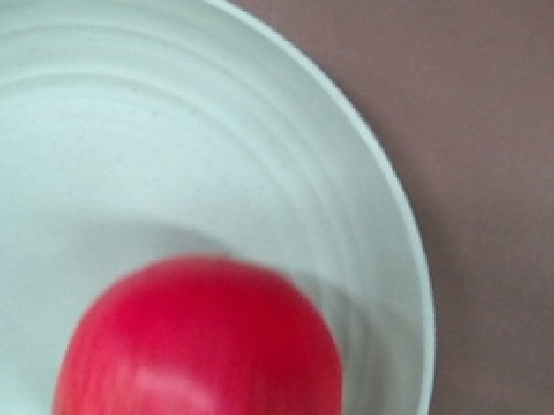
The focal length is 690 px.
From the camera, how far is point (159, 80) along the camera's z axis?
8.47 inches

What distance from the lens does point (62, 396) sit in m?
0.175

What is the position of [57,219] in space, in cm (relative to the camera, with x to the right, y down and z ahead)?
(-7.4, 0.4, 22.6)

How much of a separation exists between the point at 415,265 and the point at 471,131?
0.049m

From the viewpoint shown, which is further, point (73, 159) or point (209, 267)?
point (73, 159)

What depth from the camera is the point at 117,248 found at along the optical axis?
22.6cm

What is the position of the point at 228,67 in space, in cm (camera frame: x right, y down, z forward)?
(-1.5, -4.3, 20.8)

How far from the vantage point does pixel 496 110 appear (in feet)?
0.721

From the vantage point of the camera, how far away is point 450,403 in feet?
0.761

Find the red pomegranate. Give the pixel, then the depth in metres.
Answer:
(200, 405), 0.158 metres

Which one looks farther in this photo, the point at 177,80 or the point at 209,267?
the point at 177,80

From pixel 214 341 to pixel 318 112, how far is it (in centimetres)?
7.6

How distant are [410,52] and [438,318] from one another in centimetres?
8.7

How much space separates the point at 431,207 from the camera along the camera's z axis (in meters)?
0.224

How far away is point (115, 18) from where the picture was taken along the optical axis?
206mm

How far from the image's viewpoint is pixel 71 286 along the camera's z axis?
0.228m

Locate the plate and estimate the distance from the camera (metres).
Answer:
(4, 189), 0.225 metres

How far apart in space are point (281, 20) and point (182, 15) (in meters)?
0.035
